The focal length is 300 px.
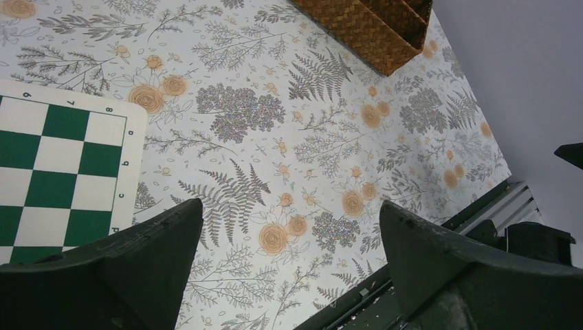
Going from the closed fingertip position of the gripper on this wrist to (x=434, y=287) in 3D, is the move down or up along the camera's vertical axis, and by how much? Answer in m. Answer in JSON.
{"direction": "down", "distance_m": 0.017}

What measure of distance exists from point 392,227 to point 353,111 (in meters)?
0.42

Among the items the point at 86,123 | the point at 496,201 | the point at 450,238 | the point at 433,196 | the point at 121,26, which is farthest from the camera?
the point at 496,201

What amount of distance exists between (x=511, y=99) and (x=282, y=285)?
0.69 metres

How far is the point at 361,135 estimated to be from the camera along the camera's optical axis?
513 millimetres

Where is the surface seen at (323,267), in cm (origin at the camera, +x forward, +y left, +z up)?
(41.2, -4.3, -13.9)

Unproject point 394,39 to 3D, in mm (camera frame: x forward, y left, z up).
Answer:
(503, -173, 220)

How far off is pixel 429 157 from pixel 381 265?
250mm

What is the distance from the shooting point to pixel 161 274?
0.335 feet

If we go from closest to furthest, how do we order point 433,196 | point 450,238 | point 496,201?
point 450,238, point 433,196, point 496,201

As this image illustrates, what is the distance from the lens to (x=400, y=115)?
1.891 ft

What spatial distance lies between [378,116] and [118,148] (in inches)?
16.57

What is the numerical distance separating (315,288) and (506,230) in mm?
329

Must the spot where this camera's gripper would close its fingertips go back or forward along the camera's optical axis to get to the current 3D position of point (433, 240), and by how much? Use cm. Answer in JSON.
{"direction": "back", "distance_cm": 5.8}

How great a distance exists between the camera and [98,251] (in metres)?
0.08

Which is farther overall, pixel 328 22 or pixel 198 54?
pixel 328 22

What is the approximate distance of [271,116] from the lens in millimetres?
439

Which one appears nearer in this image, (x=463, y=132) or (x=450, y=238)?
(x=450, y=238)

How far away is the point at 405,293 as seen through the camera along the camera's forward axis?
0.11 m

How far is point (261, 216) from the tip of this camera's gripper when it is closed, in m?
0.25

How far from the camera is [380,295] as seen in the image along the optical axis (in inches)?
17.45

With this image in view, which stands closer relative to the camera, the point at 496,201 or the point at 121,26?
the point at 121,26

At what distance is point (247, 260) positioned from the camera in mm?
367

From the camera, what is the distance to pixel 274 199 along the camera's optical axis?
1.332ft

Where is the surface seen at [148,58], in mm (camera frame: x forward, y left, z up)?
(378, 186, 141)

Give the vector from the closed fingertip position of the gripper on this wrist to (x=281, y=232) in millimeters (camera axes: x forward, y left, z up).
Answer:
(249, 13, -67)

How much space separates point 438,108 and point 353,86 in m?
0.24
